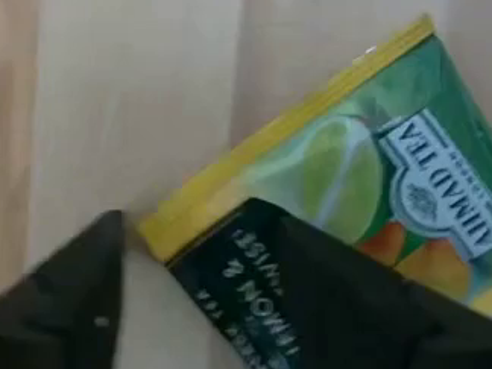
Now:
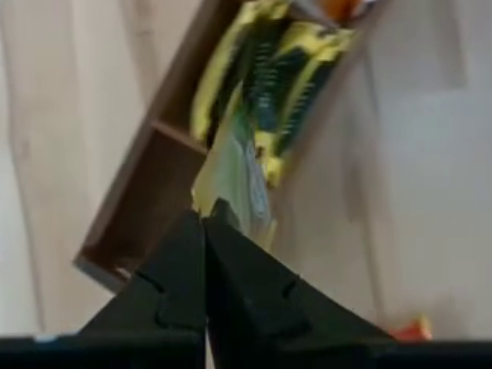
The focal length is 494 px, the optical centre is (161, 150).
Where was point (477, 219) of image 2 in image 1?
out of view
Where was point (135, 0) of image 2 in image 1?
out of view
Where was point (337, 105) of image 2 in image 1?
out of view
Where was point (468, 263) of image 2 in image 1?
out of view
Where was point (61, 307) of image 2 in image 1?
out of view
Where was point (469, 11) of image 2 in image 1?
out of view
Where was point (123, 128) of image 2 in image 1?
out of view
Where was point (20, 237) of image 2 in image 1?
out of view
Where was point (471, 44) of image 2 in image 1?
out of view
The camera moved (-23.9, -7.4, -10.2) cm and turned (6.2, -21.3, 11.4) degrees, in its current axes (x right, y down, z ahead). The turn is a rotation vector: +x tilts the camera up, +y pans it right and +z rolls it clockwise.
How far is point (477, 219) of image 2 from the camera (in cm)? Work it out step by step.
In image 1: out of view, so can't triangulate
Depth by eye ≈ 24.7 cm
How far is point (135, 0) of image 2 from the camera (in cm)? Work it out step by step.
In image 1: out of view, so can't triangulate
Depth by eye ≈ 31.0 cm
